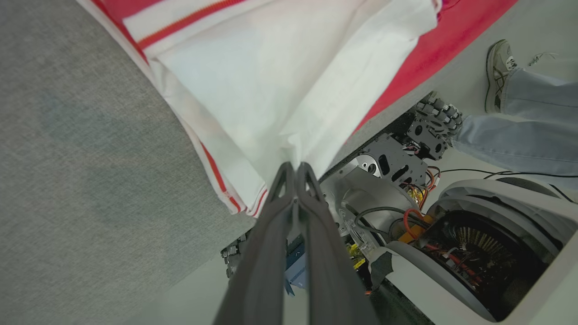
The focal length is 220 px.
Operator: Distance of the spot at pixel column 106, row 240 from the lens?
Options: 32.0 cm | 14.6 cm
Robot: 14.6 cm
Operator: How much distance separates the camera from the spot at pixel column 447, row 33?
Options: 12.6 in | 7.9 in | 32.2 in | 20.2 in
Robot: 7.9 in
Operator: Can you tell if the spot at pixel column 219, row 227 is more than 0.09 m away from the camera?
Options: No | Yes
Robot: Yes
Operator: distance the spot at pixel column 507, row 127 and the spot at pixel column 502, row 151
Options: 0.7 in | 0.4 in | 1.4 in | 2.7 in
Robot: 2.7 in
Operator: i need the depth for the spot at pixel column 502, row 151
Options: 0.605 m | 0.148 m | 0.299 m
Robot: 0.605 m
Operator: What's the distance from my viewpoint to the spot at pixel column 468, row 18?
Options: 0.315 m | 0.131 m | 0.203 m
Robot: 0.203 m
